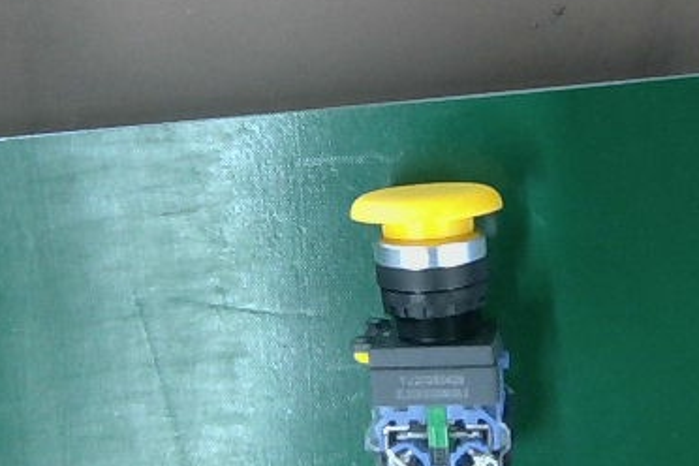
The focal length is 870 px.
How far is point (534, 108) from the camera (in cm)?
24.0
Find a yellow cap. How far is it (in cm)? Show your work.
Location: (438, 211)
Edges: (350, 212), (489, 212)
Size in the image = 489 - 350 = 139 px
Physical size: about 3.8 cm
Depth = focal length * physical size / size in the image = 870 * 3.8 / 139 = 23.8 cm
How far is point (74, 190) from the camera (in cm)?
25.9
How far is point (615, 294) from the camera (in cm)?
24.3
